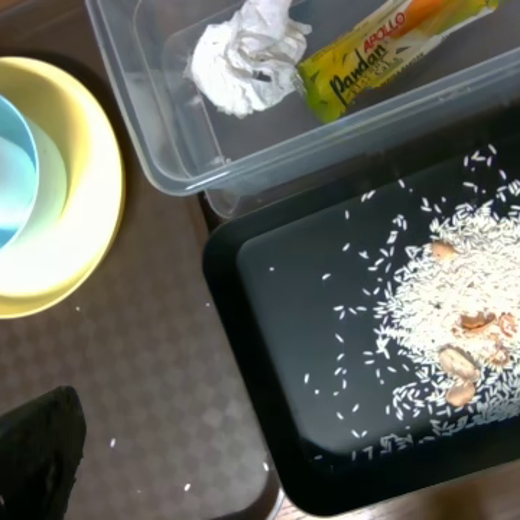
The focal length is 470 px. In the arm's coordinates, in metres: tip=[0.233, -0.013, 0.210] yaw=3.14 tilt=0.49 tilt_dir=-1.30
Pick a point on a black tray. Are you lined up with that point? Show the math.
Black tray: at (331, 488)
Going straight down, the gripper lands at: (358, 324)
Offset right in the image ≈ -0.017 m
Offset up in the image ≈ -0.104 m
Image right, in the arm's axes = (cos(yaw), sin(yaw)) = (cos(3.14), sin(3.14)) = (-1.000, 0.002)
Image up, in the arm's axes = (-sin(yaw), cos(yaw)) = (-0.002, -1.000)
Move = offset right × image right + offset up × image up = -0.017 × (-1.000, 0.002) + (-0.104) × (-0.002, -1.000) = (0.017, 0.104) m
Target = tip + move = (0.233, -0.013) + (0.017, 0.104) = (0.250, 0.091) m
Distance to move = √(0.017² + 0.104²) = 0.105 m
Lined up (within 0.02 m)? 0.105 ≥ 0.02, so no
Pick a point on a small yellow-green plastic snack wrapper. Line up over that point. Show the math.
Small yellow-green plastic snack wrapper: at (405, 29)
Going straight down, the gripper lands at: (358, 324)
Offset right in the image ≈ 0.031 m
Offset up in the image ≈ 0.185 m
Image right, in the arm's axes = (cos(yaw), sin(yaw)) = (cos(3.14), sin(3.14)) = (-1.000, 0.002)
Image up, in the arm's axes = (-sin(yaw), cos(yaw)) = (-0.002, -1.000)
Move = offset right × image right + offset up × image up = 0.031 × (-1.000, 0.002) + 0.185 × (-0.002, -1.000) = (-0.031, -0.185) m
Target = tip + move = (0.233, -0.013) + (-0.031, -0.185) = (0.202, -0.198) m
Distance to move = √((-0.031)² + (-0.185)²) = 0.188 m
Already lined up (within 0.02 m)? 0.188 ≥ 0.02, so no
